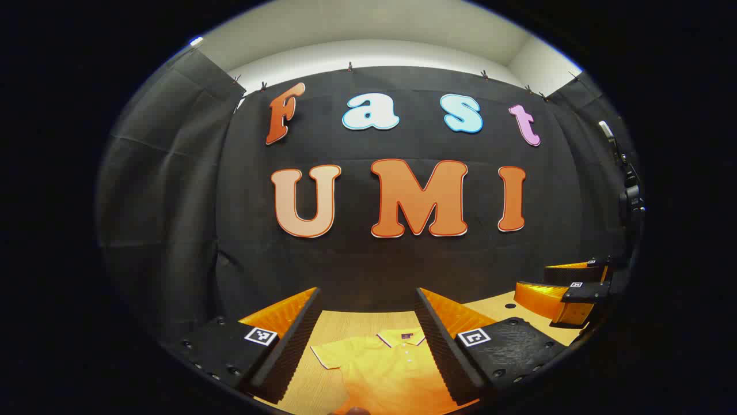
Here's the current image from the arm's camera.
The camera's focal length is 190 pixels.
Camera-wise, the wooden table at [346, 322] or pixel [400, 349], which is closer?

It's pixel [400, 349].

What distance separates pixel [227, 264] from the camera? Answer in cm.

Estimated at 63.3 cm.

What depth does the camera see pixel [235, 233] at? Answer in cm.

Close to 67.2 cm.

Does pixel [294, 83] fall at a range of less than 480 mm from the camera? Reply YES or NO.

NO

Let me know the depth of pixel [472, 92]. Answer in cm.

That's 63.3 cm.

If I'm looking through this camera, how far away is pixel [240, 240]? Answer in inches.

About 26.6 in from the camera.

